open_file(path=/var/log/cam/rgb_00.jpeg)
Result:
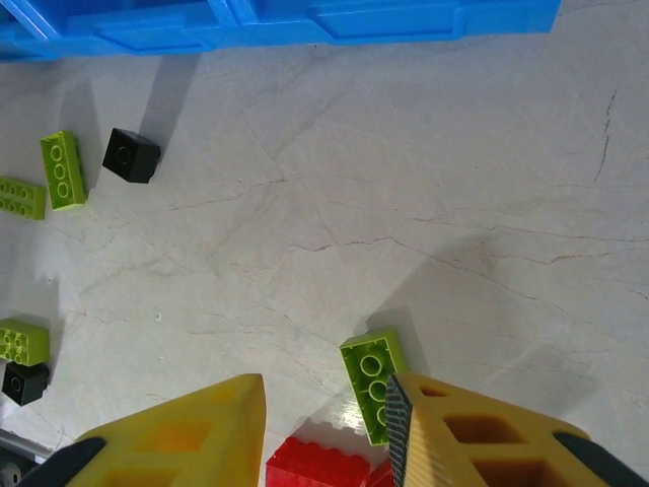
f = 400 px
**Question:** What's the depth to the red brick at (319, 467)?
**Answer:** It's about 26.0 cm away.

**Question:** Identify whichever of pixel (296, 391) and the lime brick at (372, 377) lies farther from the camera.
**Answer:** Probably pixel (296, 391).

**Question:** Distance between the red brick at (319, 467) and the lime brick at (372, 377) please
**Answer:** That's roughly 7.4 cm.

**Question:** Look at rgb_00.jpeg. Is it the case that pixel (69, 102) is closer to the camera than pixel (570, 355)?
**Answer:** No

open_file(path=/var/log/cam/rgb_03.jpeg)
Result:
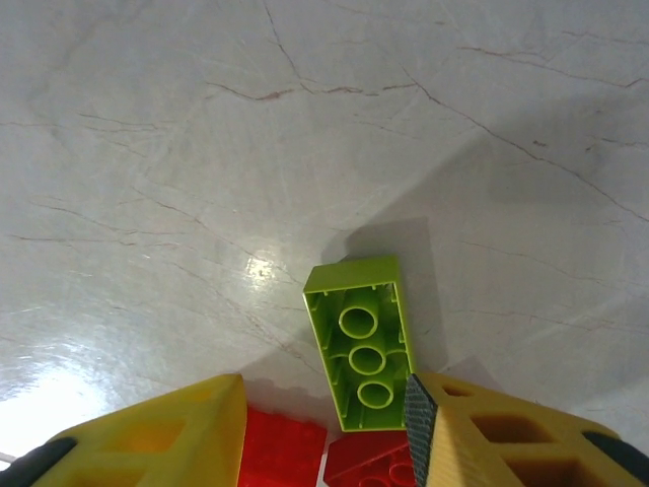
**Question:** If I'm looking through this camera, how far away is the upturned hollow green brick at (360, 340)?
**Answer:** Roughly 14.1 cm from the viewpoint.

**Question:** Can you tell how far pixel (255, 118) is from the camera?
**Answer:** Roughly 13.6 cm.

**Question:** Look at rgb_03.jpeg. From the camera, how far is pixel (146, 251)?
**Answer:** The camera is 16.6 cm from pixel (146, 251).

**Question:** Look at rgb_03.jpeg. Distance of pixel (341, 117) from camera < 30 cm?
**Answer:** Yes

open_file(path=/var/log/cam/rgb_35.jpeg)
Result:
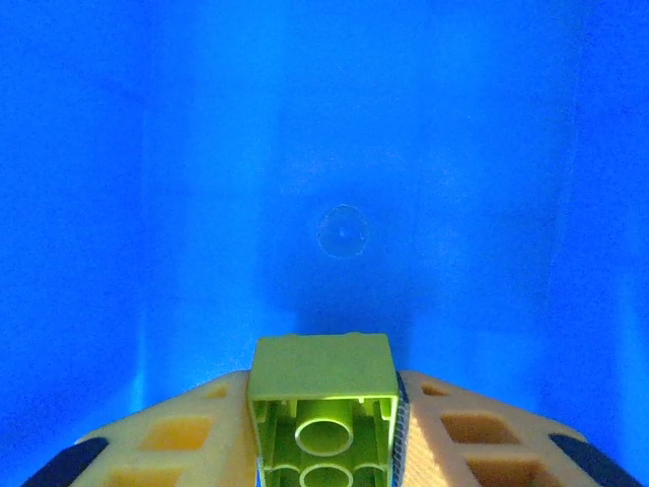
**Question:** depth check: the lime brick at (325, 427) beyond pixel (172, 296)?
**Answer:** No

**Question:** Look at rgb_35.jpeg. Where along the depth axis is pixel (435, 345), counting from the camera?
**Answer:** It's about 12.1 cm away.

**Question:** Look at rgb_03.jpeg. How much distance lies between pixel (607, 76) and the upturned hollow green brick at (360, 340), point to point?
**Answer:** The distance is about 11.0 cm.

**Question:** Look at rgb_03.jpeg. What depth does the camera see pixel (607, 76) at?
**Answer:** It's 11.3 cm away.

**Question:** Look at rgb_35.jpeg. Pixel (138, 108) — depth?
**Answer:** About 11.7 cm from the camera.

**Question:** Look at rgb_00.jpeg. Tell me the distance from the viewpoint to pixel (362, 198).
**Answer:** That's 25.4 cm.

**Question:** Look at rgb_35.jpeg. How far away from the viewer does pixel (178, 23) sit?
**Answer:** It's about 12.0 cm away.

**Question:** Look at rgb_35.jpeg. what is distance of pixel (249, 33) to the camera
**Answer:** Depth: 11.8 cm.

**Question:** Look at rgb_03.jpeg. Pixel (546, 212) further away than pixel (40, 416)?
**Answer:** No

